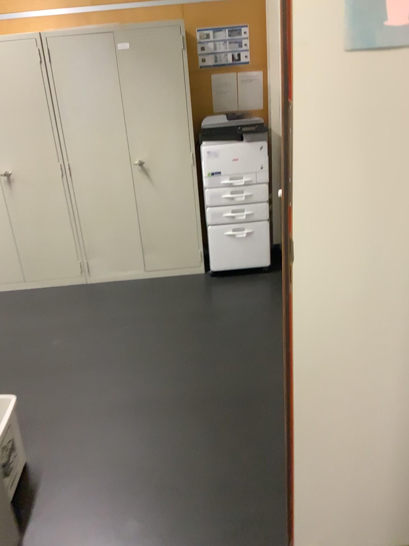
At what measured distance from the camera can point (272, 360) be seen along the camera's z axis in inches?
98.0

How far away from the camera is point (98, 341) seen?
286 centimetres

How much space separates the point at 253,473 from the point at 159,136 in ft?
8.25

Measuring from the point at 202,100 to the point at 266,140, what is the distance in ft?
2.11

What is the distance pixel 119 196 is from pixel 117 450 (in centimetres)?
214

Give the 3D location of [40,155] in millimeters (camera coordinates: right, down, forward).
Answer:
(-1246, -850, 3443)

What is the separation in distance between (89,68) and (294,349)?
285 centimetres

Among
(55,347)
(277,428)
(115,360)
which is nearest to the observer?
(277,428)

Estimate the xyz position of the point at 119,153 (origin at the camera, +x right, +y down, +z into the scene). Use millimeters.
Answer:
(-648, -872, 3465)

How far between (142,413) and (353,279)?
1.41 meters

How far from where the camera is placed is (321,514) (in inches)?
53.7

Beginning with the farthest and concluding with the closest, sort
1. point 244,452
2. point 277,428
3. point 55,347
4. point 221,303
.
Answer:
point 221,303 → point 55,347 → point 277,428 → point 244,452

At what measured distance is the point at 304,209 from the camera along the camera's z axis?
103cm

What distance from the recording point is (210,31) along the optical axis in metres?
3.63

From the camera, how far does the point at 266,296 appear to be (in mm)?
3283

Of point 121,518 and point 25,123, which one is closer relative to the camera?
point 121,518

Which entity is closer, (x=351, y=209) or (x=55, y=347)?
(x=351, y=209)

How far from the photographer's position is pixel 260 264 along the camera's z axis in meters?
3.79

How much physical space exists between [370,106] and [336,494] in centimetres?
109

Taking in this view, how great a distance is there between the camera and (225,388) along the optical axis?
2.30 m

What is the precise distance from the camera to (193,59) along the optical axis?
3684mm

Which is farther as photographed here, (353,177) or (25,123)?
(25,123)

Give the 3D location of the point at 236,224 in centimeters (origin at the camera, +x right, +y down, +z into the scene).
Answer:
(26, -34, 358)
